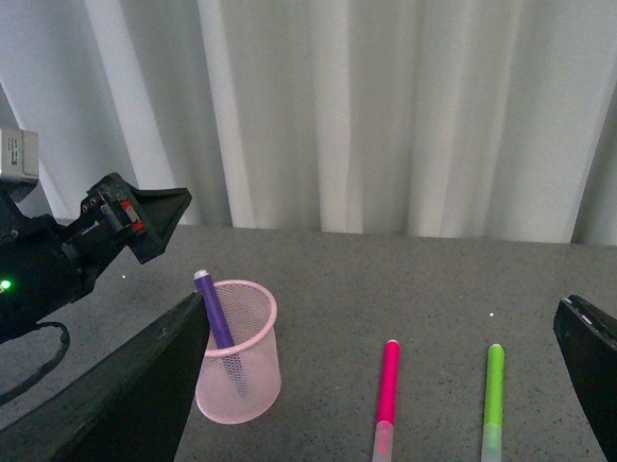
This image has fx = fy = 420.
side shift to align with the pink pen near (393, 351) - Right 4.7 centimetres
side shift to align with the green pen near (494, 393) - Right 13.4 centimetres
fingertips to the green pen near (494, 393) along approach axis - 17.7 centimetres
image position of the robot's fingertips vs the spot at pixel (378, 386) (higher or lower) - Higher
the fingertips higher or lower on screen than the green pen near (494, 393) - Higher
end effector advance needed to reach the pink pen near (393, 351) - 23.2 centimetres
